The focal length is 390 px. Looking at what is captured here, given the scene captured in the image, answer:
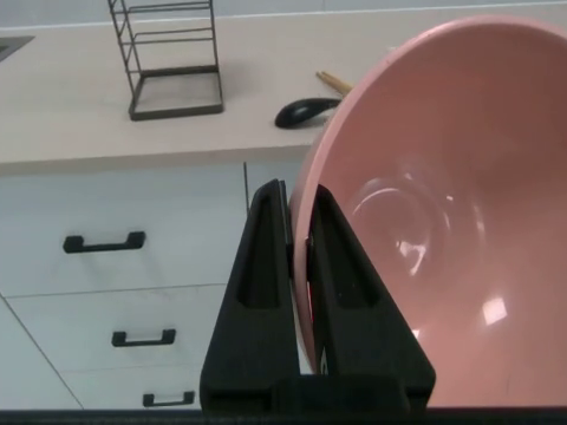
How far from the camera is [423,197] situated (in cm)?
16.2

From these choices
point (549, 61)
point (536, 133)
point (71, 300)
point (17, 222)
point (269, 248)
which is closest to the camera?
point (269, 248)

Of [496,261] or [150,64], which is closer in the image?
[496,261]

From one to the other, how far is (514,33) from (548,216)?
75mm

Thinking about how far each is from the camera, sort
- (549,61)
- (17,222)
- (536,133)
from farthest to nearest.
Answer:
(17,222) > (536,133) > (549,61)

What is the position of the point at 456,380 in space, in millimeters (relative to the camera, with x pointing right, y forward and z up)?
(64, 146, -63)

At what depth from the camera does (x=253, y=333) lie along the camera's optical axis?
6.9 centimetres

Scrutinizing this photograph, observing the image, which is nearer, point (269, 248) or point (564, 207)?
point (269, 248)

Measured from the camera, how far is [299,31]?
771 millimetres

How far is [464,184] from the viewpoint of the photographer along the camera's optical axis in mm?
161

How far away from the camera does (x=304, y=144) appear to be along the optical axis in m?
0.413

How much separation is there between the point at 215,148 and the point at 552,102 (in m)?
0.321

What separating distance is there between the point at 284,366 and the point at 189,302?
0.546 meters

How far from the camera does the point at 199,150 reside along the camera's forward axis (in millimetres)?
406

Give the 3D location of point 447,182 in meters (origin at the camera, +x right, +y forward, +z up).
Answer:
(0.066, 0.161, 0.012)

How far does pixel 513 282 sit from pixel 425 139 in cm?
6.8

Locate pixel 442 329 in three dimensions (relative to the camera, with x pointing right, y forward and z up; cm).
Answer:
(6.3, 15.6, -4.7)

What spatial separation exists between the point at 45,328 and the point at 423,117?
663mm

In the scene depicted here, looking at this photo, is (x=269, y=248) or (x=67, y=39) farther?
(x=67, y=39)

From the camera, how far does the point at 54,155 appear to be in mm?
400

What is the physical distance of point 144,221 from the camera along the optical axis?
474 mm

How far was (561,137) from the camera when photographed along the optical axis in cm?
13.9

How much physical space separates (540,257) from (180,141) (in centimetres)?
35.6
